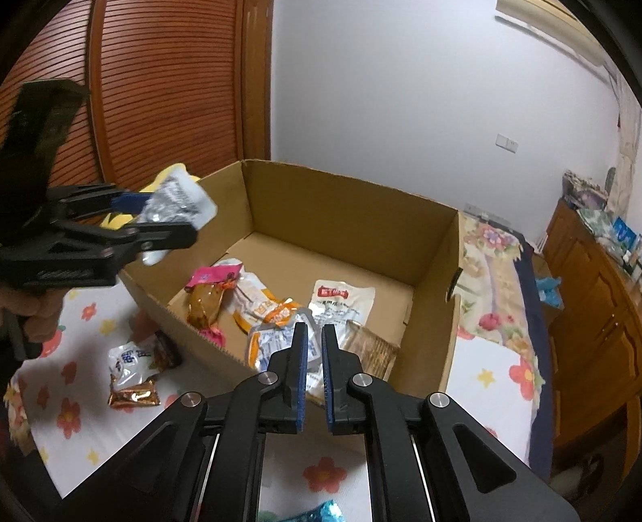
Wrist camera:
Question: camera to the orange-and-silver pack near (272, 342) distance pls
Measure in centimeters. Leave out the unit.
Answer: 23.4

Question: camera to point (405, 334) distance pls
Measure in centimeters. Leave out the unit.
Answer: 25.1

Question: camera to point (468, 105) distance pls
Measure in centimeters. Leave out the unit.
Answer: 125.8

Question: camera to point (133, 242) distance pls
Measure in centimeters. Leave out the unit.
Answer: 11.1

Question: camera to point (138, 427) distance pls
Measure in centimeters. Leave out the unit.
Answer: 15.3

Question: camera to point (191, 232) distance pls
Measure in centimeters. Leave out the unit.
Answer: 15.0

